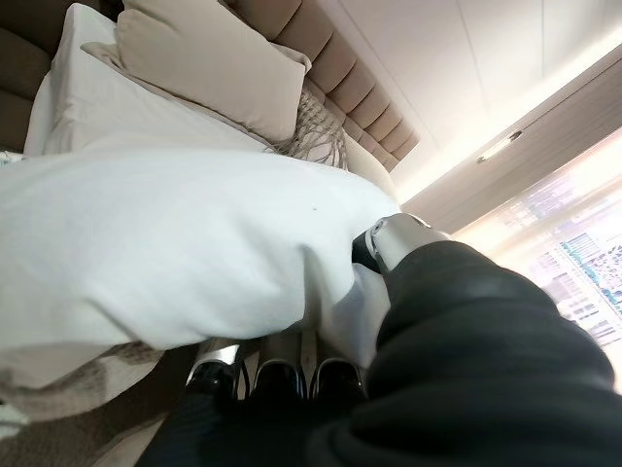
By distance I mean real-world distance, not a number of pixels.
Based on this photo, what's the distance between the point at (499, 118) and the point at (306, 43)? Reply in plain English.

About 1.95 m.

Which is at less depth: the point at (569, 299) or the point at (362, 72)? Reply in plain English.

The point at (362, 72) is the nearer one.

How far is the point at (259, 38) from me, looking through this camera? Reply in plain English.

The depth is 1.04 m.

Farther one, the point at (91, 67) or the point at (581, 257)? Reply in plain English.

The point at (581, 257) sits farther back.

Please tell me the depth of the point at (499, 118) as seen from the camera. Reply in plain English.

Estimated at 2.41 m.

